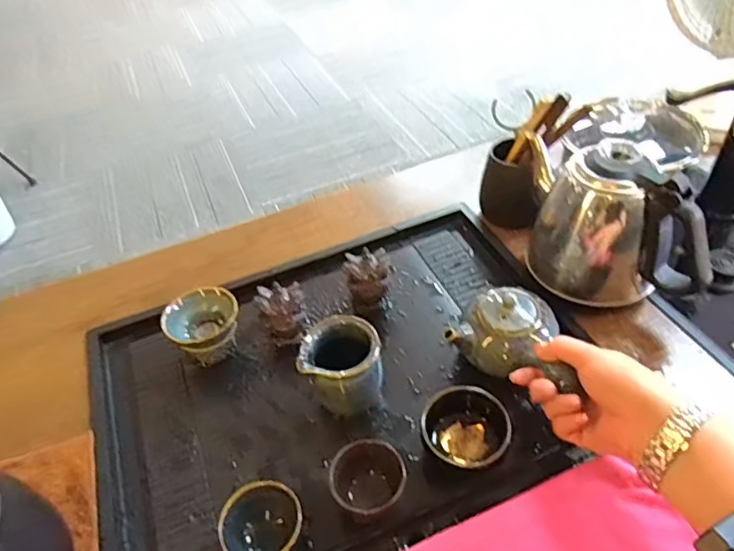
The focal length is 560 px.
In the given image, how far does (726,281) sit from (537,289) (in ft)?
0.648

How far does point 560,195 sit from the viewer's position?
58.6cm

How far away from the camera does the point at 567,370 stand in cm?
46.1

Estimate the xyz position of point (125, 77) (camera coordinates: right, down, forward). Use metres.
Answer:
(-1.047, -0.859, 2.441)

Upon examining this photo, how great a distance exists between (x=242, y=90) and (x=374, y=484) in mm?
2042

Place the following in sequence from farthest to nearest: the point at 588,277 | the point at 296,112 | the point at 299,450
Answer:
the point at 296,112
the point at 588,277
the point at 299,450

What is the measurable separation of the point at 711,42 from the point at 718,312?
0.342m

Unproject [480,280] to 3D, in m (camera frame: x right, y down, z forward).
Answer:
(0.133, 0.006, 0.657)

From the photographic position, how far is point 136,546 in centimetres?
48.0

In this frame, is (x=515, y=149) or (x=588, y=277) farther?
(x=515, y=149)

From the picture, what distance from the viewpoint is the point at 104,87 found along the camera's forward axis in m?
2.366

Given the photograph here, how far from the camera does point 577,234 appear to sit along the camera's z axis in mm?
574

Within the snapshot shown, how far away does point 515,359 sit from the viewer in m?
0.524

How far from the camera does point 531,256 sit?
2.018ft

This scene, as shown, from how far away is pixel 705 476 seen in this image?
1.180 feet

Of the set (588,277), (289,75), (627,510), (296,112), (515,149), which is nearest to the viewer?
(627,510)

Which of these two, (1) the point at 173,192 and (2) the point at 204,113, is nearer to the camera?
(1) the point at 173,192

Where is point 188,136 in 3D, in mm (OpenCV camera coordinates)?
(-633, -491, 1990)

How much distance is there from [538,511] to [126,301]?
0.501 meters

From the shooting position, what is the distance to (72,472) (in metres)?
0.504

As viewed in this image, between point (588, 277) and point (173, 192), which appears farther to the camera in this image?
point (173, 192)

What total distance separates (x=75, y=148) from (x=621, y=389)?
2.077 m

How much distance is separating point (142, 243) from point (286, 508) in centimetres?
132.5
